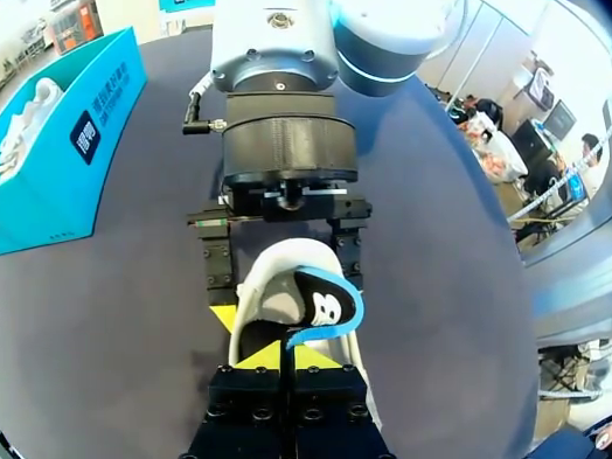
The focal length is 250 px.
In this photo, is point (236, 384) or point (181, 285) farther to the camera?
point (181, 285)

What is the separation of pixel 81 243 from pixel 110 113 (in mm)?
192

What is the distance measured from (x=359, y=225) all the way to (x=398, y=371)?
16.3 centimetres

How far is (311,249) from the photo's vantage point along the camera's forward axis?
0.125 metres

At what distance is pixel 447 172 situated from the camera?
0.356m

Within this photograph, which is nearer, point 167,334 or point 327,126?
point 327,126

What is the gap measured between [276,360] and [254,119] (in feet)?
0.325

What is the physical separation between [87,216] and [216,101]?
26.2 cm

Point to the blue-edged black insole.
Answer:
(313,303)

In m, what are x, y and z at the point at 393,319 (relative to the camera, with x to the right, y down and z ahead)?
(0.093, 0.093, 0.237)

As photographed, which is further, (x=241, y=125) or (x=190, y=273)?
(x=190, y=273)

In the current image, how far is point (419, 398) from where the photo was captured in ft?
0.660

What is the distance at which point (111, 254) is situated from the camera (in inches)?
8.44

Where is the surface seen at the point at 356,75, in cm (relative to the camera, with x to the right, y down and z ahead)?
(6.0, -17.4, 23.6)

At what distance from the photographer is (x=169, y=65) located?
395 mm

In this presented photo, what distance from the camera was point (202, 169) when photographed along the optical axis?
28.0cm

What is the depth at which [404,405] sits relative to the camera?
7.74 inches

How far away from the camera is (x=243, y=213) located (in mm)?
169
